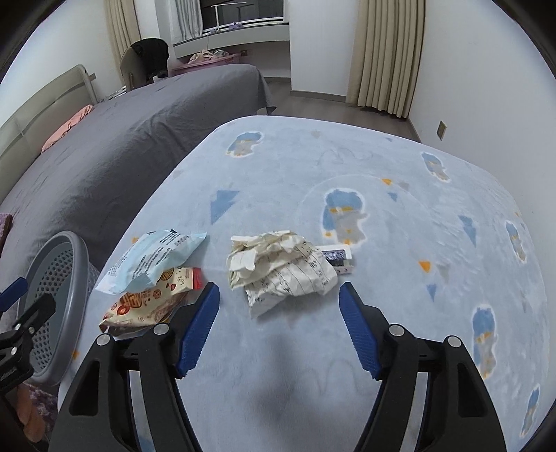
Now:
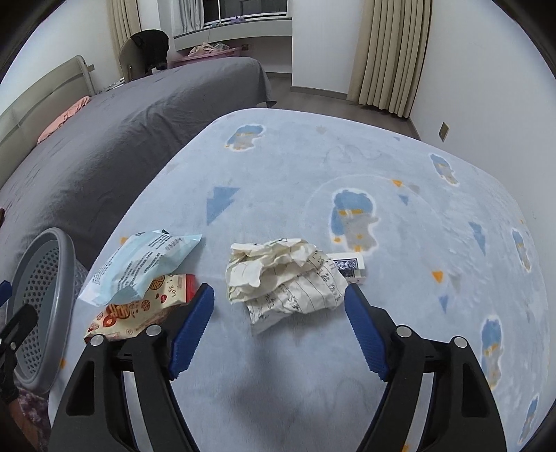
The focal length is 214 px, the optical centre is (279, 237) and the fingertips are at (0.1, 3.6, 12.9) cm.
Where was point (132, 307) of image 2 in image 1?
[145, 296]
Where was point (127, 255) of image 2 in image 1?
[140, 250]
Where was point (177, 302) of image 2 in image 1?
[185, 289]
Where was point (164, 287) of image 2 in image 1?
[174, 277]
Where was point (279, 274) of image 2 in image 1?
[272, 261]
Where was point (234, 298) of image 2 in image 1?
[235, 284]
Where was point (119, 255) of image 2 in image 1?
[132, 251]
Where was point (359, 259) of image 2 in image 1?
[347, 250]
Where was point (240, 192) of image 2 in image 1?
[241, 194]
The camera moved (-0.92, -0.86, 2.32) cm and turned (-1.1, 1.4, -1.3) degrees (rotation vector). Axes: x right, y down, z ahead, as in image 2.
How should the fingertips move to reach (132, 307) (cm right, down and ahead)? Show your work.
In image 1: (145, 296)
Lens distortion: too large to triangulate
Depth ≈ 13.8 cm
Right of the camera ≈ -12.0 cm
Down from the camera ≈ 5.7 cm
Offset = (right, down, depth) - fingertips = (-12.0, 5.7, 13.8) - (0.1, 3.6, 12.9) = (-12.1, 2.1, 0.9) cm
Between the fingers? no
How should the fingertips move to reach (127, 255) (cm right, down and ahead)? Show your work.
In image 1: (140, 250)
Lens distortion: too large to triangulate
Depth ≈ 13.8 cm
Right of the camera ≈ -12.0 cm
Down from the camera ≈ 1.4 cm
Offset = (right, down, depth) - fingertips = (-12.0, 1.4, 13.8) - (0.1, 3.6, 12.9) = (-12.1, -2.2, 0.9) cm
Between the fingers? no
